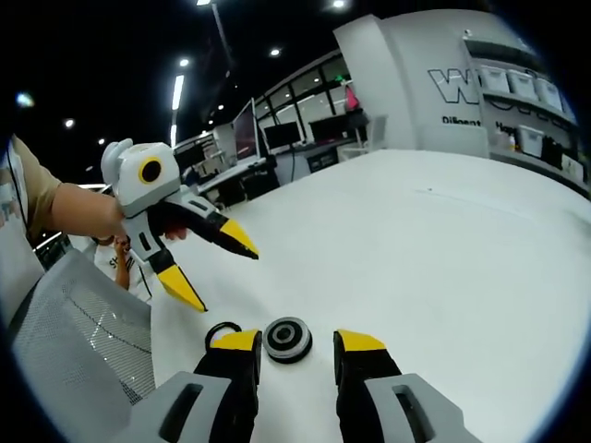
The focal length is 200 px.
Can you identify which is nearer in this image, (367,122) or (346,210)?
(346,210)

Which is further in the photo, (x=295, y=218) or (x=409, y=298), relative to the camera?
(x=295, y=218)

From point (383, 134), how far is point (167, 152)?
2020mm

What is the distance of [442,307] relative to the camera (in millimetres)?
140

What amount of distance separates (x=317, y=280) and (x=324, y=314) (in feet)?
0.175

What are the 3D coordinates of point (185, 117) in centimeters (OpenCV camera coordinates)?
(-225.1, -234.1, 291.7)

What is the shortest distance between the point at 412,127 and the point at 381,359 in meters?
2.159

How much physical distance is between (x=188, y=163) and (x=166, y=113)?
1.203 metres

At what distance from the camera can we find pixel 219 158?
3.339 metres

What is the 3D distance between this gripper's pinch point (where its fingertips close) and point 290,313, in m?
0.074

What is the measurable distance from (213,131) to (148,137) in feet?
5.300

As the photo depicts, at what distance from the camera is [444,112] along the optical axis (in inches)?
52.48

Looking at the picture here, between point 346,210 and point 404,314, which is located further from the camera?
point 346,210

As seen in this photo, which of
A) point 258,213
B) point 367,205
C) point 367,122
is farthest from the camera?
point 367,122

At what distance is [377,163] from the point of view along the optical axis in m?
0.676

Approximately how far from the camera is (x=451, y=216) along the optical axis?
0.262 meters

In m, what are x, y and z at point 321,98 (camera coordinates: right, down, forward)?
(0.421, -2.376, 2.788)

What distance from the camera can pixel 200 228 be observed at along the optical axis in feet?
0.630

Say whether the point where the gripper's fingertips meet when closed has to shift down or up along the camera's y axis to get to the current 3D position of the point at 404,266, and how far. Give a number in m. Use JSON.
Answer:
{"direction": "up", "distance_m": 0.024}

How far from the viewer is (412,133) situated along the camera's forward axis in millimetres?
1545

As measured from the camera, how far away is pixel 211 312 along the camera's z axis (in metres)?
0.220

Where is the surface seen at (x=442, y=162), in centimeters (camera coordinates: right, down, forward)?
(54.4, -26.9, 54.8)

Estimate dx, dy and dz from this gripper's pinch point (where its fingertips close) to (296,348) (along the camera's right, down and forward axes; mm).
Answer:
(-5, 30, 12)

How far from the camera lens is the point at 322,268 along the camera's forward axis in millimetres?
247

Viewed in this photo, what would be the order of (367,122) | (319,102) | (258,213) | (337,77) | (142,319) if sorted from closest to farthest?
1. (142,319)
2. (258,213)
3. (367,122)
4. (337,77)
5. (319,102)

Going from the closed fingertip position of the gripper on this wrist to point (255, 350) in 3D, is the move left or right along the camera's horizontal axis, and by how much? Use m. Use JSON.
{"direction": "left", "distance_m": 0.024}

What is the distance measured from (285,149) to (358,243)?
2318 mm
